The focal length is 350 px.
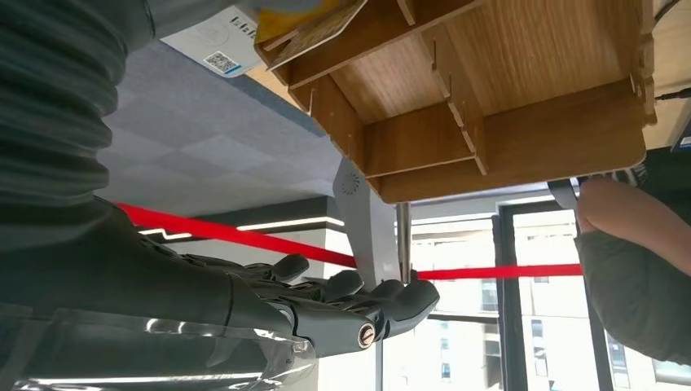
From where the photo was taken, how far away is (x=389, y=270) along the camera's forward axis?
4.653 feet

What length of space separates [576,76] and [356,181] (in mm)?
1279

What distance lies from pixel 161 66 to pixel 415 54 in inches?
71.57

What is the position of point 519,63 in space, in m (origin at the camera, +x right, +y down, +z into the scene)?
(0.120, -0.094, 0.238)

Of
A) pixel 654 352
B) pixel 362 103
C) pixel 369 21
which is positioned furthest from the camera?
pixel 654 352

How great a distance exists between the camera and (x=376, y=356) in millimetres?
3675

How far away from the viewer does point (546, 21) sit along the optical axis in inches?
8.35

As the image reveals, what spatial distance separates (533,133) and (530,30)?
7.2 cm

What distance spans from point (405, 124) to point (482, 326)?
3.591m

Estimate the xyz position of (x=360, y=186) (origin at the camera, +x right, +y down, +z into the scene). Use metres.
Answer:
(0.069, -0.055, 1.483)

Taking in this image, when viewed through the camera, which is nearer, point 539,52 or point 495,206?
point 539,52

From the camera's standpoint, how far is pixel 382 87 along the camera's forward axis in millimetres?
289

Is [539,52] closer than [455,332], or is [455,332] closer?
[539,52]

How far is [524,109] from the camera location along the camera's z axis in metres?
0.264

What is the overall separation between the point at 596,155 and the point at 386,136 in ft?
0.506

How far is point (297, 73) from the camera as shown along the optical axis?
0.248 m

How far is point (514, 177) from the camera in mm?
256

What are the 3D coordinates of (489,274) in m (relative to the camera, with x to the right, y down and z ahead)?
(0.608, 0.311, 1.467)

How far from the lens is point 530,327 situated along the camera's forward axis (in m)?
3.242

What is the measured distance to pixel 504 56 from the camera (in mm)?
237

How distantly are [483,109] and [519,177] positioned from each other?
0.205 feet

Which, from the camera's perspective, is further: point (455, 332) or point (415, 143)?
point (455, 332)

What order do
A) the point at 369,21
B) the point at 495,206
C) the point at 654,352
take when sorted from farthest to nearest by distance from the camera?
the point at 495,206 > the point at 654,352 > the point at 369,21
